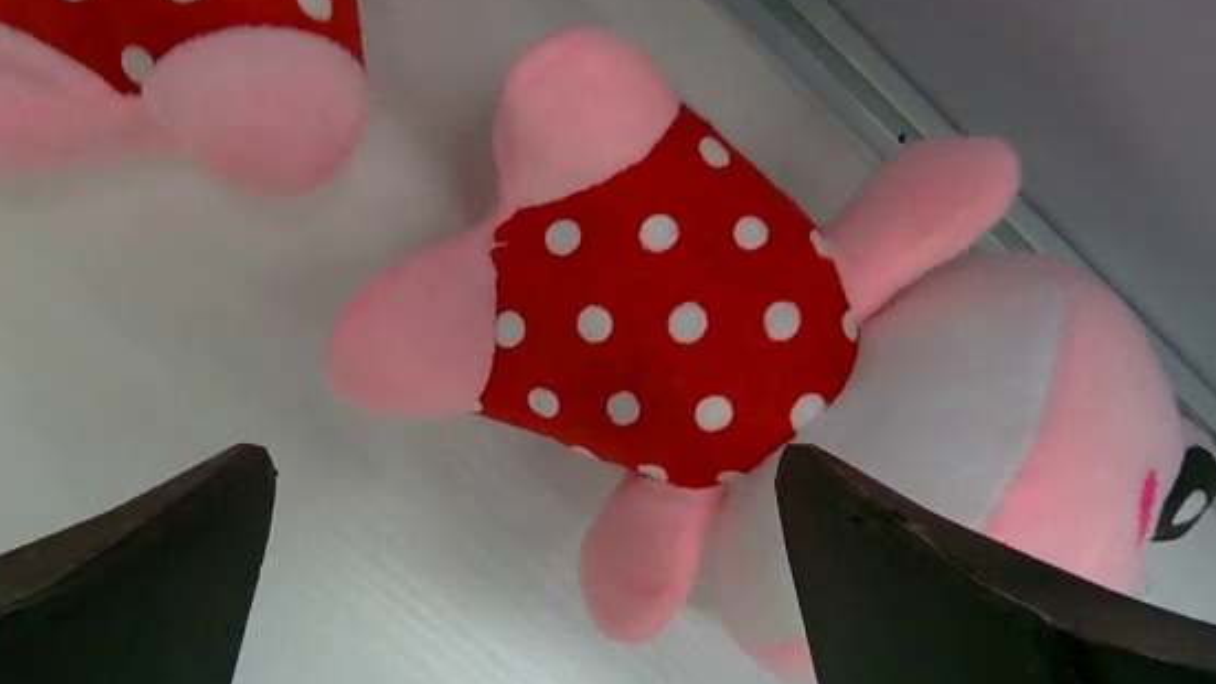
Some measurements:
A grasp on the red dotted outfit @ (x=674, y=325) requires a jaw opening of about eight centimetres.
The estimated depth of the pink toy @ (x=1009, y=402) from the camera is sixteen centimetres.
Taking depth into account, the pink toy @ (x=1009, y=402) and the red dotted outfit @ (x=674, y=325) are six centimetres apart.
